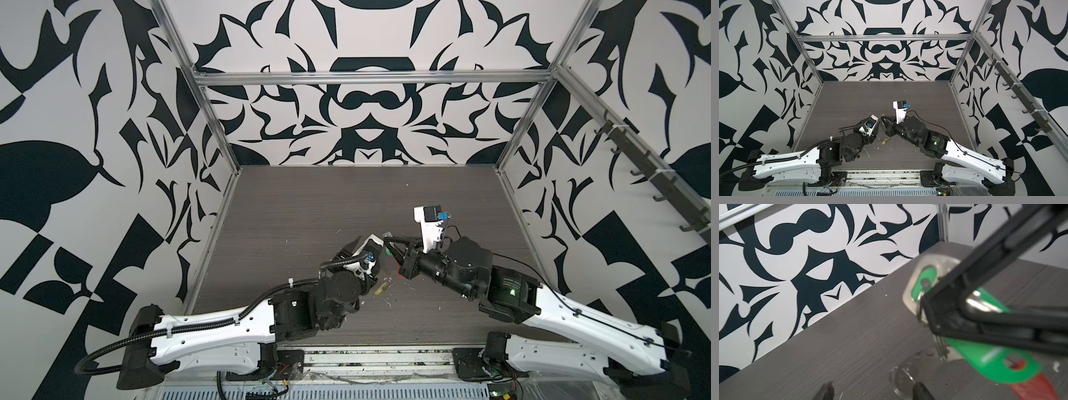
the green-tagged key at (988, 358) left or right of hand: right
